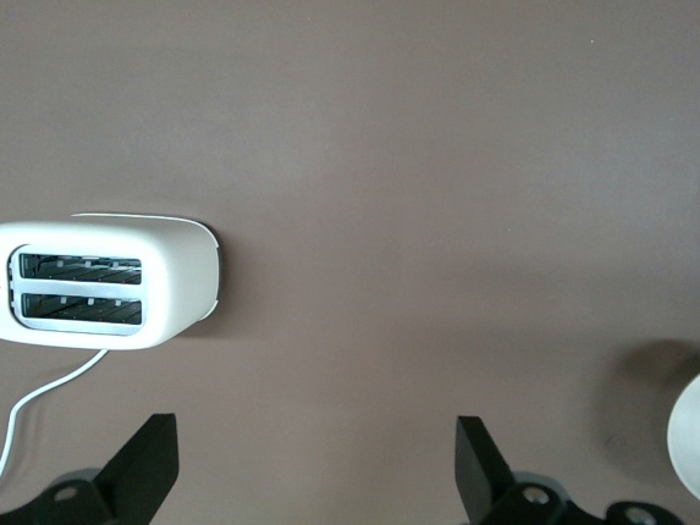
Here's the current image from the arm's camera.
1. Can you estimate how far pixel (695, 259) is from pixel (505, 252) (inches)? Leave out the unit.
9.4
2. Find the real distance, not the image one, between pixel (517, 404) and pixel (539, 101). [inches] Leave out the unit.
15.4
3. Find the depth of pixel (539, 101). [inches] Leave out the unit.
22.8
